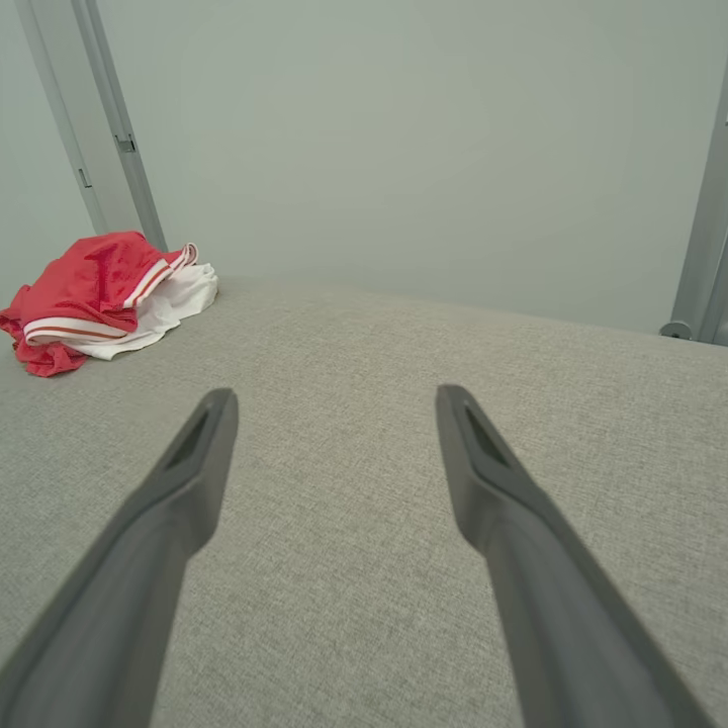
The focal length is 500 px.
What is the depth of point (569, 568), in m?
0.07
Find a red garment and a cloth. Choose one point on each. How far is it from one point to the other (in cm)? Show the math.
Red garment: pixel (91, 286), depth ≈ 44.6 cm
Cloth: pixel (181, 296), depth ≈ 50.8 cm
Difference in the image plane ≈ 6.5 cm
Depth difference = 50.8 - 44.6 = 6.2 cm
Straight-line distance = √(difference in the image plane² + depth difference²) = √(6.5² + 6.2²) = 9.0 cm
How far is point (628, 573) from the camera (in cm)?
20.0
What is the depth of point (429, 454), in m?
0.28
